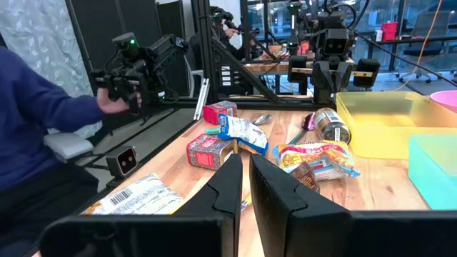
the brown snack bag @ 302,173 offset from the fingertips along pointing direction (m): 0.18
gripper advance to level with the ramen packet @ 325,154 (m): 0.22
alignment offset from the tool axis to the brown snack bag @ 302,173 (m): right by 0.09, down by 0.12
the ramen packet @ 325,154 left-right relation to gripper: right
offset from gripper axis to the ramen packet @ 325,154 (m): right by 0.14, down by 0.11
